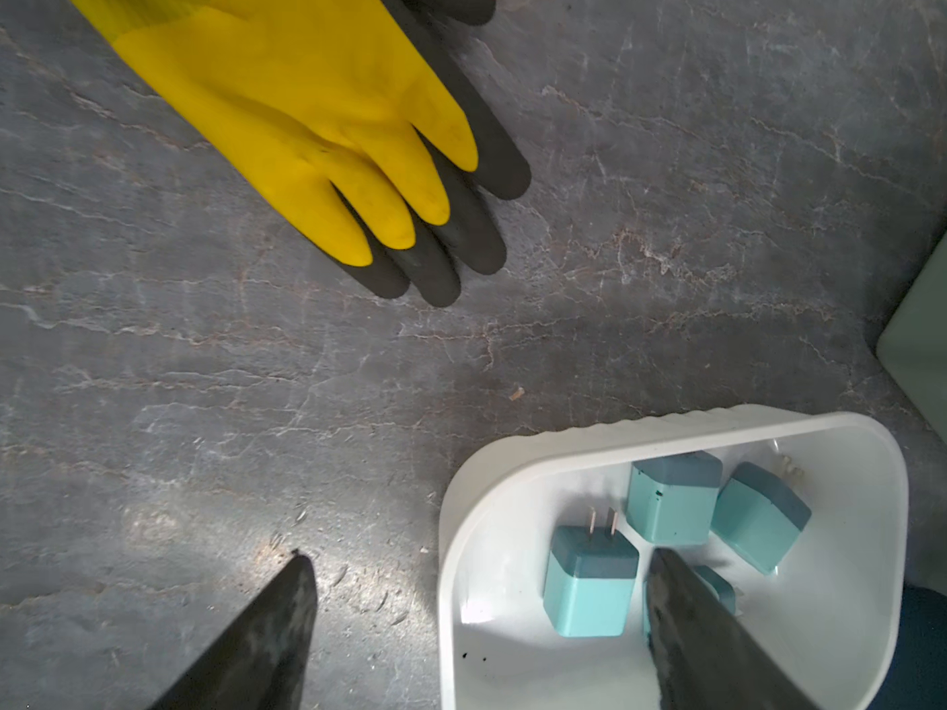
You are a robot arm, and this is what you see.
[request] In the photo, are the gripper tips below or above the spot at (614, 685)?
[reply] above
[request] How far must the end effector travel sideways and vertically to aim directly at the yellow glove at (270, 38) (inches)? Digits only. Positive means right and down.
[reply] (-3.1, -4.2)
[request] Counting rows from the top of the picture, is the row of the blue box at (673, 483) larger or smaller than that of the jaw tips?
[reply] smaller
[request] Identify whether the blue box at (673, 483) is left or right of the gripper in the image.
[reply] right
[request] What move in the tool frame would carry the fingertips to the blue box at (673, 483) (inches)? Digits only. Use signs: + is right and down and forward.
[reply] (4.1, 3.2, 4.6)
